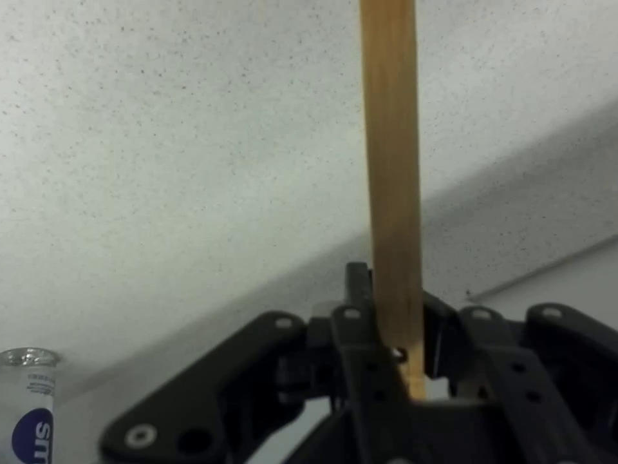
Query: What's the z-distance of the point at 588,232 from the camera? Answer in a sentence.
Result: The point at 588,232 lies at roughly 45.4 cm from the camera.
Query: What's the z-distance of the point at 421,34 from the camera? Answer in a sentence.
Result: The point at 421,34 lies at roughly 33.2 cm from the camera.
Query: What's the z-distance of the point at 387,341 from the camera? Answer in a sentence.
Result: The point at 387,341 lies at roughly 13.3 cm from the camera.
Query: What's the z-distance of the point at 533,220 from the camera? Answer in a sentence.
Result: The point at 533,220 lies at roughly 48.1 cm from the camera.
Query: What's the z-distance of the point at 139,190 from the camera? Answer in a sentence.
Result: The point at 139,190 lies at roughly 38.5 cm from the camera.
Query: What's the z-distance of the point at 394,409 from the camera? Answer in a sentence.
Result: The point at 394,409 lies at roughly 8.6 cm from the camera.
